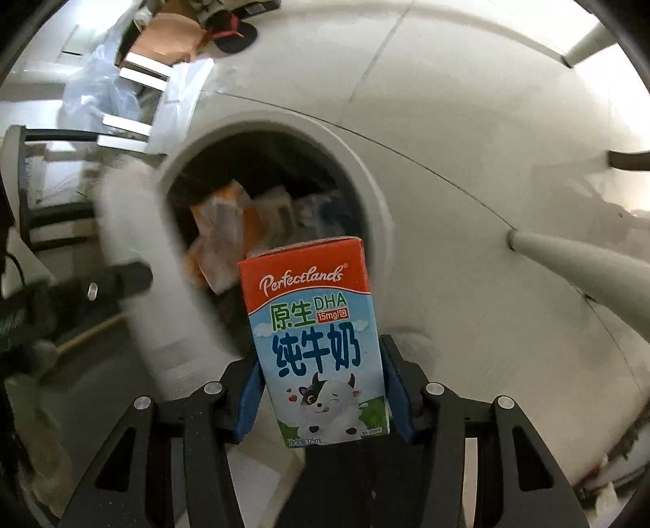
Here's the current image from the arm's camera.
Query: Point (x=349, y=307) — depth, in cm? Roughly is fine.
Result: 8 cm.
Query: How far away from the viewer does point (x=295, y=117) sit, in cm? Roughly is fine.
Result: 15 cm.
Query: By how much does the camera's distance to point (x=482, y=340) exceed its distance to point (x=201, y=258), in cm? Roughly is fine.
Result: 18 cm.
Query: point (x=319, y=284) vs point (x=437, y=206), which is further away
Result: Point (x=437, y=206).
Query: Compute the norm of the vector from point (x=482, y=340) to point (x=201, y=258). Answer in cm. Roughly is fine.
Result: 49 cm.
